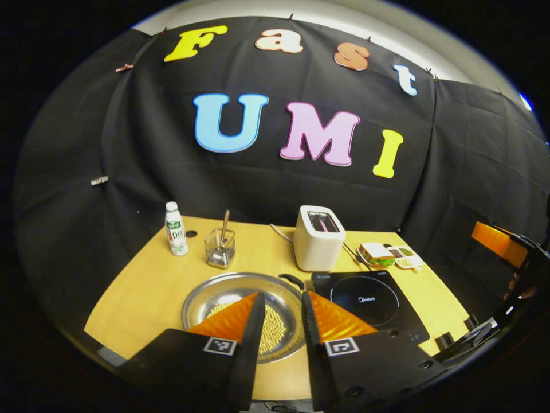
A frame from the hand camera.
[request] dist the pot at <226, 289> to the spot at pixel <381, 316>?
Options: 27.9 inches | 15.2 inches
[reply] 15.2 inches
[request] Next: the spot at pixel <179, 139> or the spot at pixel <381, 316>, which is closer to the camera?
Options: the spot at pixel <179, 139> | the spot at pixel <381, 316>
[reply] the spot at pixel <381, 316>
[request] Give me the difference in range between the spot at pixel <309, 98> and the pot at <226, 289>, the first being farther.
Options: 11.6 inches | 24.7 inches | 52.7 inches
[reply] 11.6 inches
